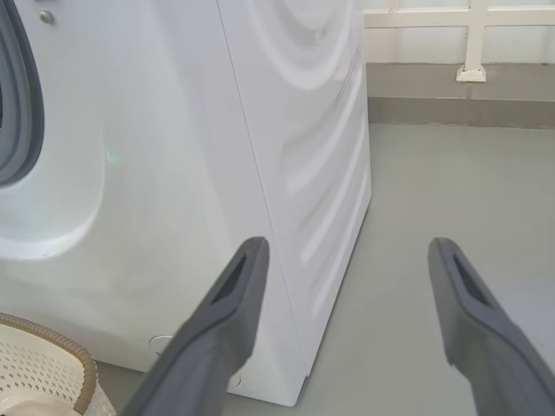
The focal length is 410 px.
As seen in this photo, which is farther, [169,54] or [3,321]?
[3,321]

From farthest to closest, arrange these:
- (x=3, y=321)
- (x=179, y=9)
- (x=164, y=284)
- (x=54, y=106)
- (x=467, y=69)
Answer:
(x=467, y=69), (x=3, y=321), (x=164, y=284), (x=54, y=106), (x=179, y=9)

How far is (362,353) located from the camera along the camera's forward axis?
19.65 inches

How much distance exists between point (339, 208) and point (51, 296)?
0.335 metres

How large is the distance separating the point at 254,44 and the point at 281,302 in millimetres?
225

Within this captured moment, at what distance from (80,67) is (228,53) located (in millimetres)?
94

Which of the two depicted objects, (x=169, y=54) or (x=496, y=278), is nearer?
(x=169, y=54)

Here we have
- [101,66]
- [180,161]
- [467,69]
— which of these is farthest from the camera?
[467,69]

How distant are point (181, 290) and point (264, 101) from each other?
0.176 metres

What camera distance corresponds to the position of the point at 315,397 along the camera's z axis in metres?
0.472

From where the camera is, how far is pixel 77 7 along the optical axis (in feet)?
0.713

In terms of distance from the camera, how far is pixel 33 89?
0.982 ft

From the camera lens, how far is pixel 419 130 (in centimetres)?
88.2

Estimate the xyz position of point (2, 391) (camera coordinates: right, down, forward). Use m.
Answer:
(-0.346, 0.232, 0.561)

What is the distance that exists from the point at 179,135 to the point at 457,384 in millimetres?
404

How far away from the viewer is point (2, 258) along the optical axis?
44.4 cm

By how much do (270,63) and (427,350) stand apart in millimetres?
384

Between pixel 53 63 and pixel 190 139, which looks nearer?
pixel 190 139

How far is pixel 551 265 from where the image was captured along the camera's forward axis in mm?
531

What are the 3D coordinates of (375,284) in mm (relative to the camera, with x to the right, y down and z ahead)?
(142, 111, 576)

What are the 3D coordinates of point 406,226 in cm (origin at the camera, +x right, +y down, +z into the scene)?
(21.4, 3.1, 65.3)

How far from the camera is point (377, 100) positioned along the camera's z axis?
2.921 feet

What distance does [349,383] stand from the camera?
1.560 feet
